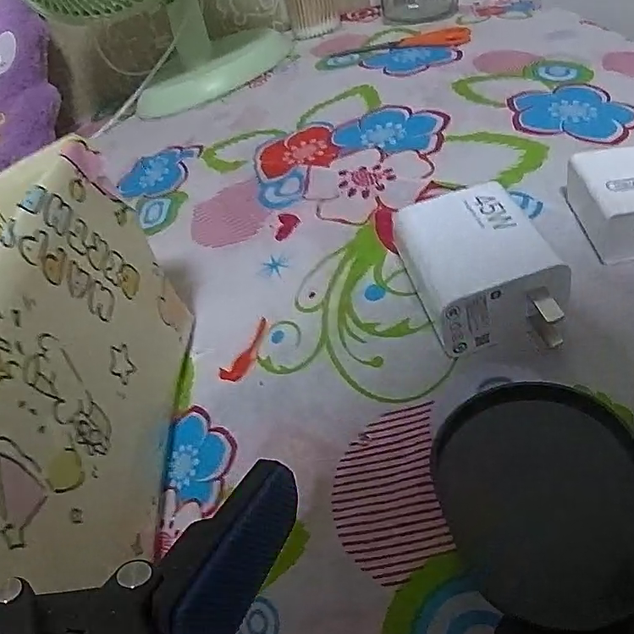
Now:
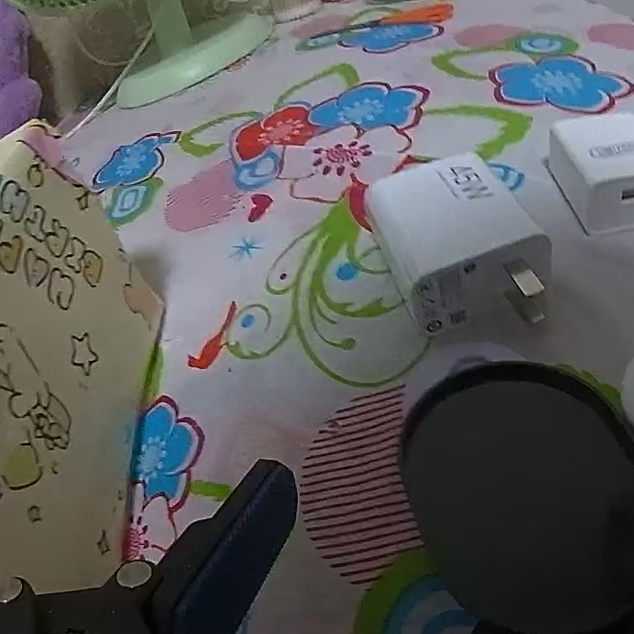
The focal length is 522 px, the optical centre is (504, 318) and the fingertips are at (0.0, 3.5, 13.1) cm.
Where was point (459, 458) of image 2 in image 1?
[487, 470]
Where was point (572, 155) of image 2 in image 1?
[591, 188]
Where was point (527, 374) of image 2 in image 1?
[549, 394]
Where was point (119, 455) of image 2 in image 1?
[153, 462]
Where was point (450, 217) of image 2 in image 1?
[477, 245]
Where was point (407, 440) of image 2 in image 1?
[438, 453]
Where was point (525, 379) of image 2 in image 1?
[547, 399]
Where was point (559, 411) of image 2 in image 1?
[578, 429]
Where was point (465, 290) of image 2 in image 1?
[490, 315]
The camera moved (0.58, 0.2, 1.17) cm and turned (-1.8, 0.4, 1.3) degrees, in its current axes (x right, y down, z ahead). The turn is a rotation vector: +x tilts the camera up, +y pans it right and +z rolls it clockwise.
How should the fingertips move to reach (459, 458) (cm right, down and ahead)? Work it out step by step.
In image 1: (487, 470)
Lens distortion: small
Without the rotation = (487, 470) rotated by (1.8, -0.4, -1.3) degrees = (487, 453)
Shift in x = 487 - 459 = 28 px
Pixels from centre = 487 - 504 = -17 px
Depth = (focal length * move right - pixels from centre * move ahead) / shift = (522 * 0.58 - (-17) * 1.17) / 28 = (302.76 - (-19.89)) / 28 = 322.65 / 28 = 11.5 cm
Right of the camera = (x - centre x) * depth / focal length = (459 - 504) * 11.5 / 522 = -1.0 cm
Down from the camera = (y - centre y) * depth / focal length = (458 - 318) * 11.5 / 522 = 3.1 cm
From the fingertips = (right, down, depth) - fingertips = (-1.0, 3.1, 11.5) - (0.0, 3.5, 13.1) = (-1.0, -0.4, -1.6) cm
Between the fingers? yes
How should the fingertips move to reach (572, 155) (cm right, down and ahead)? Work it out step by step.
In image 1: (591, 188)
Lens distortion: too large to triangulate
Estimated depth: about 18.5 cm
Right of the camera: about 2.5 cm
Down from the camera: about -6.0 cm
From the fingertips = (right, down, depth) - fingertips = (2.5, -6.0, 18.5) - (0.0, 3.5, 13.1) = (2.5, -9.5, 5.4) cm
Between the fingers? no
